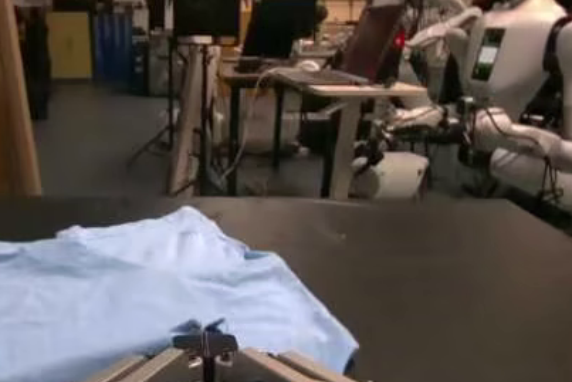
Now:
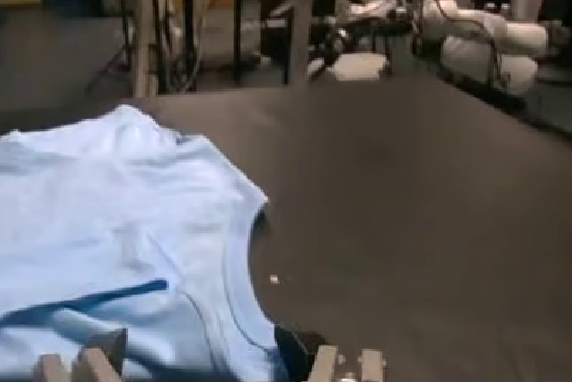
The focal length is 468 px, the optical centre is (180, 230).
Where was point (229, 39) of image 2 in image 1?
[269, 127]
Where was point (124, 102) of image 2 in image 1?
[186, 204]
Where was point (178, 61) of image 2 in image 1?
[221, 147]
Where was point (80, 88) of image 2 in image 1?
[121, 162]
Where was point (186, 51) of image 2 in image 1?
[230, 139]
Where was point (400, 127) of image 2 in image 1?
[485, 260]
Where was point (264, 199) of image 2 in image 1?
[353, 344]
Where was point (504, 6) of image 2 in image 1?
[552, 119]
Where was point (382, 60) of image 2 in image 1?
[423, 161]
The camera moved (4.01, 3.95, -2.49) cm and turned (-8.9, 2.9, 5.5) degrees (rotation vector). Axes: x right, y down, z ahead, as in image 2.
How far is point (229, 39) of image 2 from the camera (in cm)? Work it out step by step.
In image 1: (269, 127)
Lens distortion: small
With the camera's turn undone = (269, 127) rotated by (8.9, -2.9, -5.5) degrees = (234, 41)
Disparity in x = 234 - 229 = 5 px, too small to triangulate
Estimated depth ≈ 393.5 cm
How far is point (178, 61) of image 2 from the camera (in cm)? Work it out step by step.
In image 1: (221, 147)
Lens distortion: small
With the camera's turn undone = (221, 147) rotated by (8.9, -2.9, -5.5) degrees = (186, 67)
Disparity in x = 186 - 178 = 8 px, too small to triangulate
Estimated depth ≈ 232.5 cm
